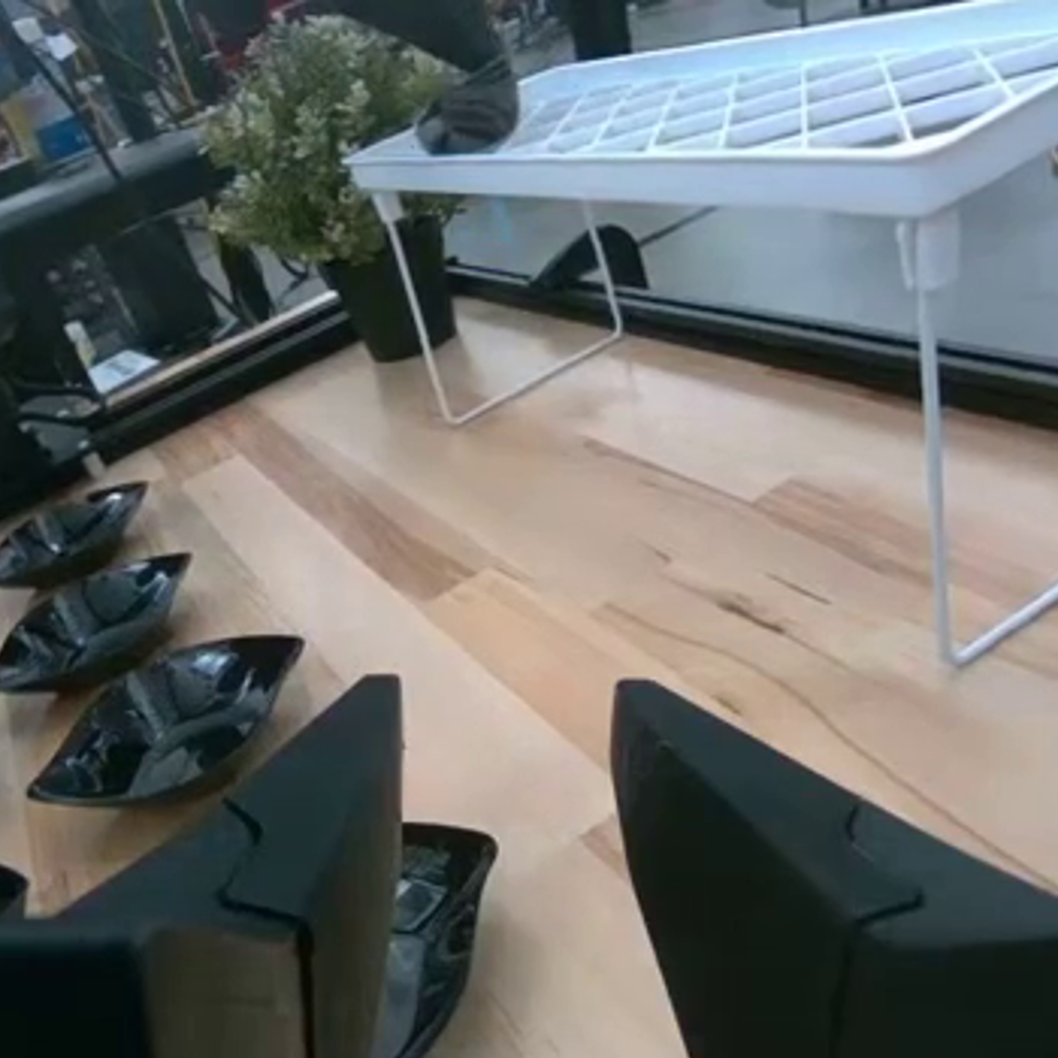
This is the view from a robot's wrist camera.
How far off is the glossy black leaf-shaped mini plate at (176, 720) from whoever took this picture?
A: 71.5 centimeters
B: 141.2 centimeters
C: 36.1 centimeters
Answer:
C
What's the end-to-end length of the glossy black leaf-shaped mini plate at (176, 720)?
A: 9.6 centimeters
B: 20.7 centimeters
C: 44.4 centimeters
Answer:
A
